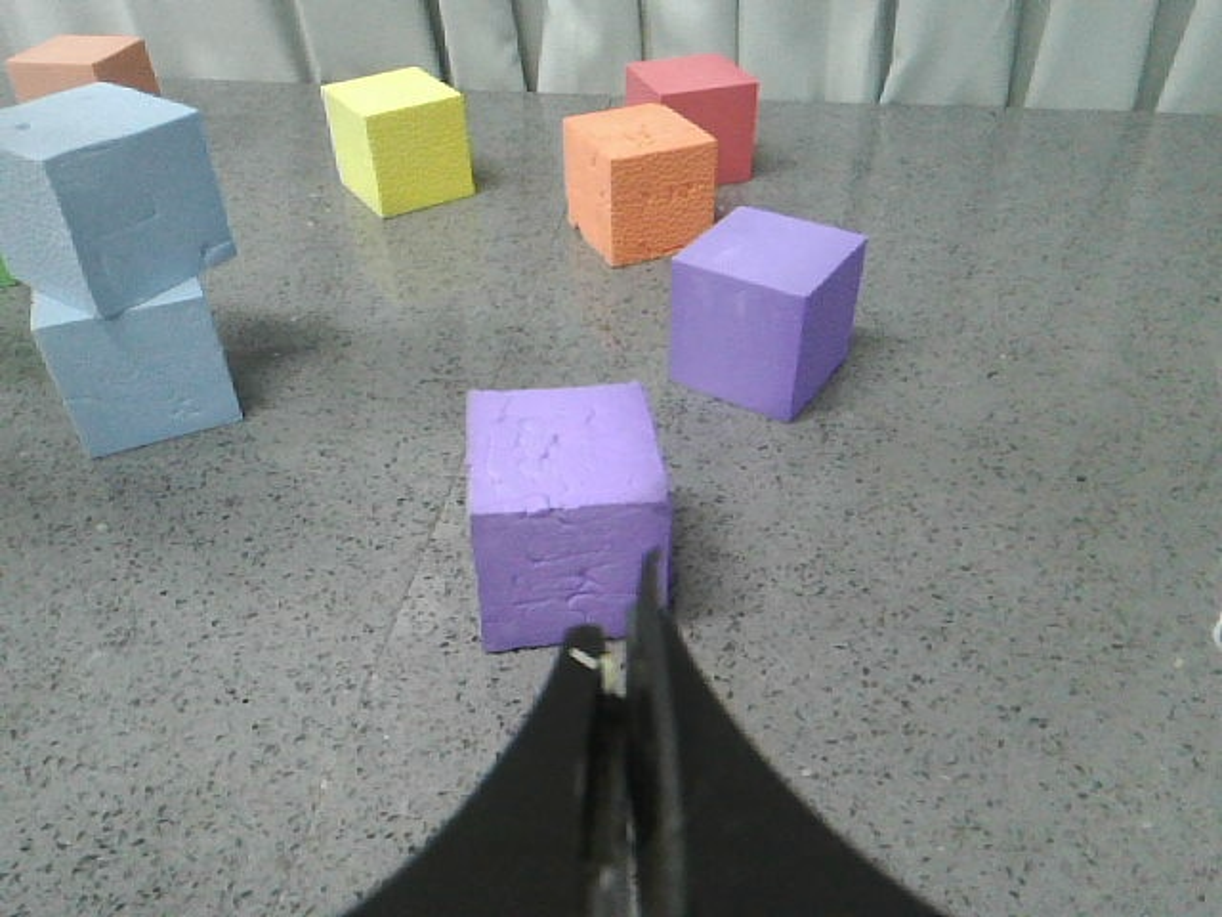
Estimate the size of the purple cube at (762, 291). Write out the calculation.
Physical size: about 8.1 cm
Opposite edges: (736, 402), (781, 217)
Size in the image = sqrt((781 - 736)^2 + (402 - 217)^2) = 190 px
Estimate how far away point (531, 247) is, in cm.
51.7
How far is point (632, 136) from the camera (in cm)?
48.1
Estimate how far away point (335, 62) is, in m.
0.729
